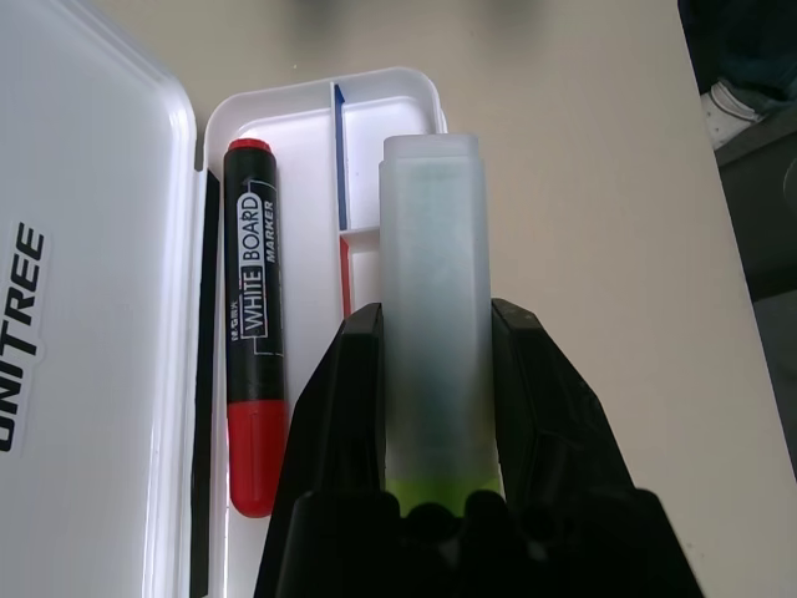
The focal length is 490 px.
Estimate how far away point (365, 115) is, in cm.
18.3
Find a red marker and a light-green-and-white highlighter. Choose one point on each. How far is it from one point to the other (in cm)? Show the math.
Red marker: pixel (252, 374), depth: about 14.7 cm
Light-green-and-white highlighter: pixel (431, 336), depth: about 10.4 cm
Offset across the image: about 5.3 cm
Depth offset = 14.7 - 10.4 = 4.3 cm
Straight-line distance = sqrt(offset across the image^2 + depth offset^2) = sqrt(5.3^2 + 4.3^2) = 6.8 cm
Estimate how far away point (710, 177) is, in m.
0.162
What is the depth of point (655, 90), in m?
0.174
